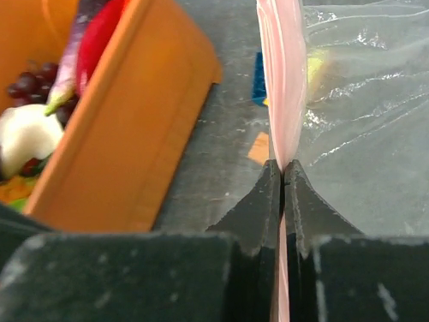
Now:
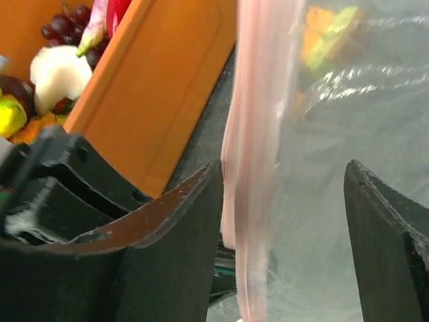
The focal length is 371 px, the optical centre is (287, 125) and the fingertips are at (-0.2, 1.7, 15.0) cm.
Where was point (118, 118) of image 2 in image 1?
[91, 179]
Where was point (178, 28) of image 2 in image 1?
[150, 81]
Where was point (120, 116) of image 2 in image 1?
[93, 176]
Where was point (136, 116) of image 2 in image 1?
[110, 174]
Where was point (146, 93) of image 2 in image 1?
[120, 150]
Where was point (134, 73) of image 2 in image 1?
[106, 131]
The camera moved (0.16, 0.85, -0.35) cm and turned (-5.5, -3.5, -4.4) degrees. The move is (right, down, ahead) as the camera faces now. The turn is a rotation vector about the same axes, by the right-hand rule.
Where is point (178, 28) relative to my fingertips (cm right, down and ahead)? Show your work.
In image 1: (150, 81)
Lens distortion: small
Corrected for the turn = (150, 81) rotated by (5.5, 3.5, 4.4) degrees = (178, 36)
Parallax in y = 36 - 28 = 8 px, too small to triangulate
Depth ≈ 36.3 cm
Right of the camera = (x - centre x) · depth / focal length = (178 - 287) · 36.3 / 371 = -10.7 cm
Down from the camera = (y - centre y) · depth / focal length = (28 - 125) · 36.3 / 371 = -9.5 cm
Offset = (right, down, depth) - fingertips = (-10.7, -9.5, 36.3) - (-0.2, 1.7, 15.0) = (-10.5, -11.2, 21.3) cm
Is that point where the fingertips would close? no
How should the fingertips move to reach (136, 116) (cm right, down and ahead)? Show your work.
In image 1: (110, 174)
Lens distortion: small
Corrected for the turn = (110, 174) rotated by (5.5, 3.5, 4.4) degrees = (136, 125)
Parallax in y = 125 - 116 = 9 px, too small to triangulate
Depth ≈ 35.1 cm
Right of the camera = (x - centre x) · depth / focal length = (136 - 287) · 35.1 / 371 = -14.3 cm
Down from the camera = (y - centre y) · depth / focal length = (116 - 125) · 35.1 / 371 = -0.9 cm
Offset = (right, down, depth) - fingertips = (-14.3, -0.9, 35.1) - (-0.2, 1.7, 15.0) = (-14.1, -2.6, 20.1) cm
Is that point where the fingertips would close? no
